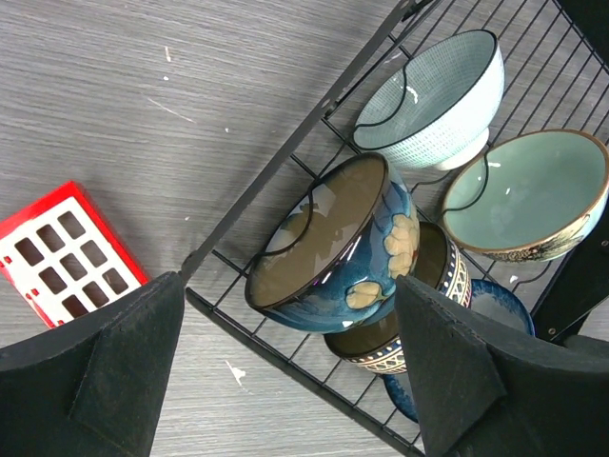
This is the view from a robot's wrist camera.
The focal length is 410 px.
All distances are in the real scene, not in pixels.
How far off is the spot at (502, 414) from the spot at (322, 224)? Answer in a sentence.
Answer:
I'd say 17.3 cm.
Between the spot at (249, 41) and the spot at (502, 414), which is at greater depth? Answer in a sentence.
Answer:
That would be the spot at (249, 41).
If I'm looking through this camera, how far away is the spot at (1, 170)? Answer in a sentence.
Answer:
I'd say 26.2 cm.
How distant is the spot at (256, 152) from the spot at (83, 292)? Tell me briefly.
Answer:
Best guess: 15.5 cm.
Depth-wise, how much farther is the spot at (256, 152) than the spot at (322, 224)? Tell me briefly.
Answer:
7.8 cm farther.
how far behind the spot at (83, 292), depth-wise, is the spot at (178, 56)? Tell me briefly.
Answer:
Roughly 4.3 cm farther from the camera.
